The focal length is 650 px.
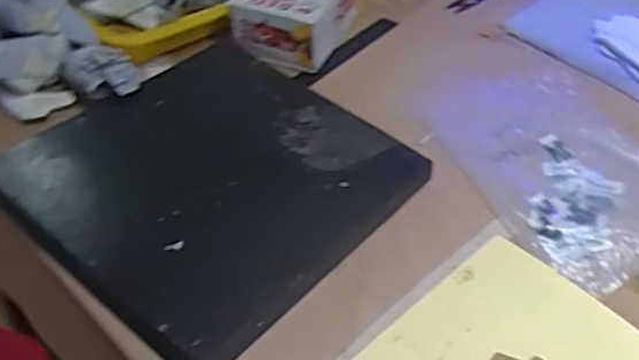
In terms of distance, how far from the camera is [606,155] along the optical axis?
2.154 ft

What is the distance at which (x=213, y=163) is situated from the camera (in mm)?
610

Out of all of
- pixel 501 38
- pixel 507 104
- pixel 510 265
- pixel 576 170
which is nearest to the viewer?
pixel 510 265

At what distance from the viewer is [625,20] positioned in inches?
32.63

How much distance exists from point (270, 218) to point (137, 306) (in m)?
0.131

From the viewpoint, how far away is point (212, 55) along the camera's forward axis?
717 millimetres

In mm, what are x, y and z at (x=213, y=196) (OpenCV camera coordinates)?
(-92, 15, 580)

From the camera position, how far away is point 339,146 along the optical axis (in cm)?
63.4

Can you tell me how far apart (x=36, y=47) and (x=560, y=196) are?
546mm

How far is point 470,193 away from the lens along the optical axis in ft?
2.023

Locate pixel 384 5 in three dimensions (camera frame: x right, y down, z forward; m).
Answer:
(0.083, -0.222, 0.835)

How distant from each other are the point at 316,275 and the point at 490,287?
5.94 inches

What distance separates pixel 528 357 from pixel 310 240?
20.1 centimetres

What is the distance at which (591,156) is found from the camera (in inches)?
25.97

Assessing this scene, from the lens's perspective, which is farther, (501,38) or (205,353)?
(501,38)

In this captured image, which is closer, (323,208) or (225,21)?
(323,208)

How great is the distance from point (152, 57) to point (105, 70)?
0.072 metres

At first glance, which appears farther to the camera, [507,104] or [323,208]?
[507,104]

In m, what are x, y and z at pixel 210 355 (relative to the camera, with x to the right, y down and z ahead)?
(-0.079, 0.128, 0.477)

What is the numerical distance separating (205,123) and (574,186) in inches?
14.53

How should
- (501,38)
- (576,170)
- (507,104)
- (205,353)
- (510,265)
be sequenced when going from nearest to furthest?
(205,353)
(510,265)
(576,170)
(507,104)
(501,38)

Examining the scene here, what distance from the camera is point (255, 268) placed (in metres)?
0.535

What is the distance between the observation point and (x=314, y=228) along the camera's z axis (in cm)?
56.6
